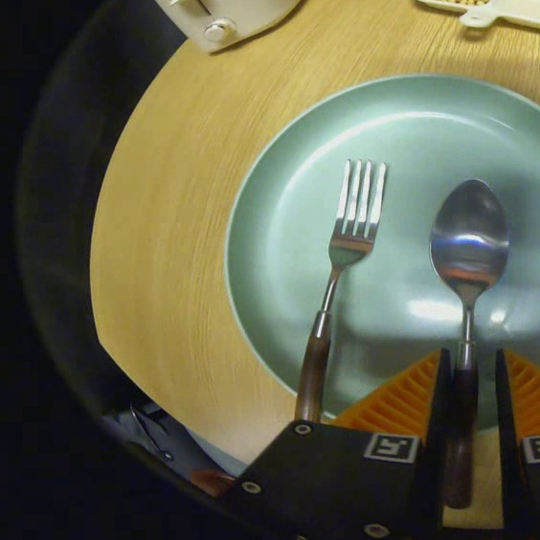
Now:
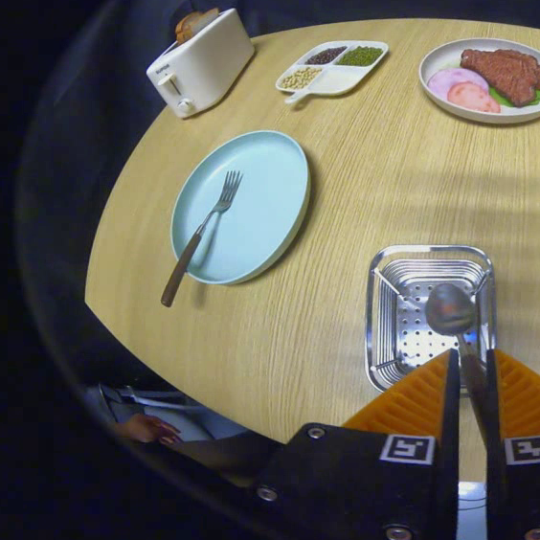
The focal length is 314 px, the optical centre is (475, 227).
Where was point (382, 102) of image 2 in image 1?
out of view
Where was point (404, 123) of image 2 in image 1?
out of view
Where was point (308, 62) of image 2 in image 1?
out of view
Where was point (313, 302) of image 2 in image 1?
out of view
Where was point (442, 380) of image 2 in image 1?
on the gripper
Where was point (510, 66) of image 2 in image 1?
out of view
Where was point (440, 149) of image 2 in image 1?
out of view
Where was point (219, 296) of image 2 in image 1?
hidden
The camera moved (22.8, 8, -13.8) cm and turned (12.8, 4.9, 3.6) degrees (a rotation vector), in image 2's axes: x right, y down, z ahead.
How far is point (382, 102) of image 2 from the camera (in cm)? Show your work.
In image 1: out of view, so can't triangulate
Depth by eye ≈ 37.8 cm
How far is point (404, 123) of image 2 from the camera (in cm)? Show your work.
In image 1: out of view, so can't triangulate
Depth by eye ≈ 36.2 cm
